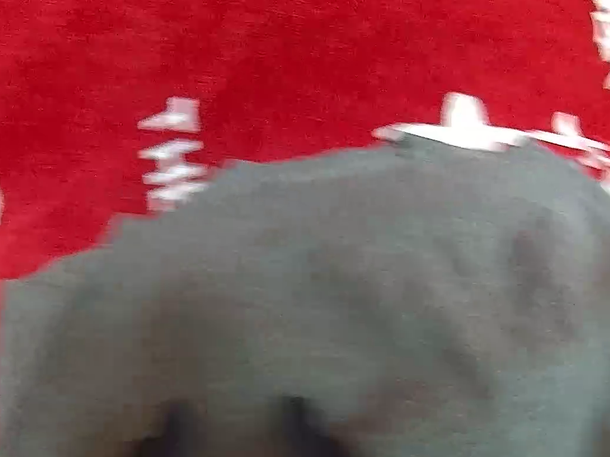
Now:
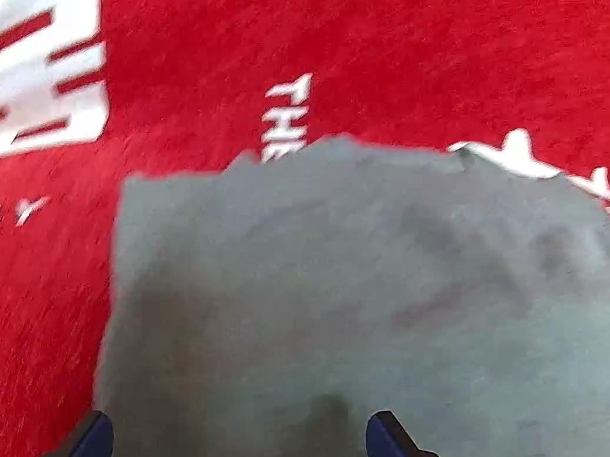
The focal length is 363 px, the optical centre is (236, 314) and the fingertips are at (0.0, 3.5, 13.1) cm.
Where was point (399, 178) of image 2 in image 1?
[311, 204]
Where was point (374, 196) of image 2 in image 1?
[279, 239]
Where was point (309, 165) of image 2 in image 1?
[197, 212]
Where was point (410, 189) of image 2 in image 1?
[326, 218]
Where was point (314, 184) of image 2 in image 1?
[203, 239]
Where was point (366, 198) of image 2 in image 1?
[268, 245]
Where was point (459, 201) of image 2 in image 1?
[391, 221]
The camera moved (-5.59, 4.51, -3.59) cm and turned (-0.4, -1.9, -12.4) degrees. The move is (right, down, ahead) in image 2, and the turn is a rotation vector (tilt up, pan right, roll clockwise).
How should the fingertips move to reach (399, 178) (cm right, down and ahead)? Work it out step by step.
Same point in image 1: (311, 204)
Lens distortion: too large to triangulate
Depth by eye ≈ 22.1 cm
Right of the camera ≈ 11.3 cm
Down from the camera ≈ -9.4 cm
From the fingertips = (right, down, depth) − fingertips = (11.3, -9.4, 22.1) − (0.0, 3.5, 13.1) = (11.3, -12.9, 9.0) cm
Would closing now pinch that exact spot? no
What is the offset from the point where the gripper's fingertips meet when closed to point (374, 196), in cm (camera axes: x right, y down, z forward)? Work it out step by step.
Same point in image 1: (279, 239)
Lens distortion: too large to triangulate
Depth by eye ≈ 20.6 cm
Right of the camera ≈ 8.6 cm
Down from the camera ≈ -7.4 cm
From the fingertips = (right, down, depth) − fingertips = (8.6, -7.4, 20.6) − (0.0, 3.5, 13.1) = (8.6, -10.9, 7.5) cm
Would closing now pinch that exact spot? no
